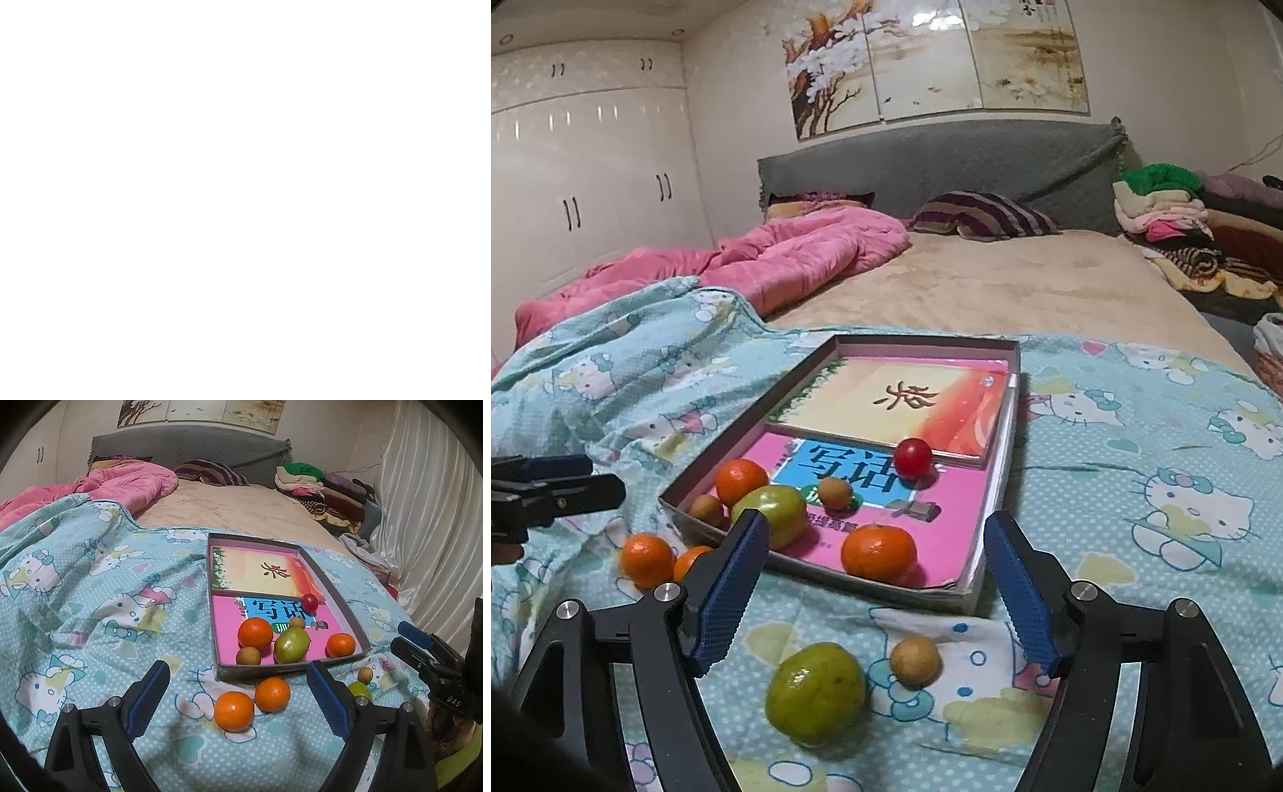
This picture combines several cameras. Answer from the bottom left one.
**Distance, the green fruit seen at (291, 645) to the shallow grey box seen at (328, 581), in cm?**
approx. 20.7 cm

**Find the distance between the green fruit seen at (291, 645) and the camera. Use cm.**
approx. 19.5 cm

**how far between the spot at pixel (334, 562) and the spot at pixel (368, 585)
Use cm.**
approx. 12.5 cm

